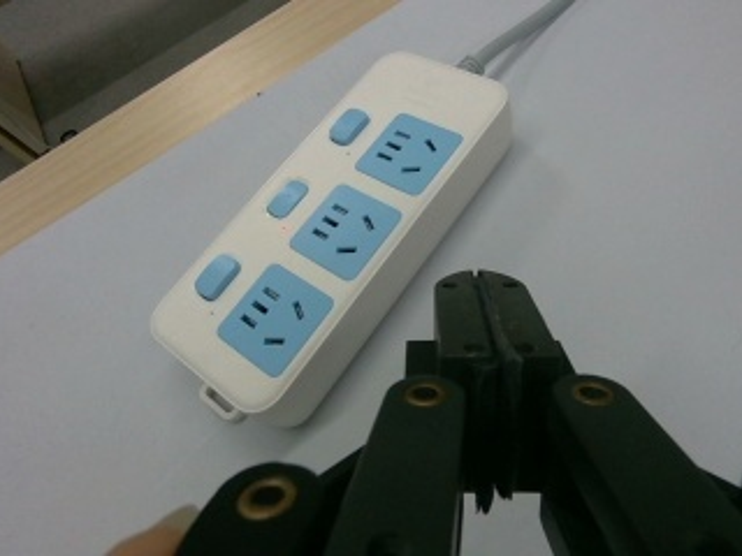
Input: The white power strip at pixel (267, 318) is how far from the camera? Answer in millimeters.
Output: It's roughly 182 mm from the lens.
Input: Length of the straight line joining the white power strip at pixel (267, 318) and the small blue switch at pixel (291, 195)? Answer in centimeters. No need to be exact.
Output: Best guess: 5 cm.
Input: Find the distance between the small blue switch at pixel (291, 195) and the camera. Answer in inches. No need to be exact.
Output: Roughly 8 in.
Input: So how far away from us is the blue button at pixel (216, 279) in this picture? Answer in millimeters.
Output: I'd say 192 mm.
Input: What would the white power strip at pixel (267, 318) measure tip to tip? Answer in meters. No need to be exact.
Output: Around 0.17 m, longest side.
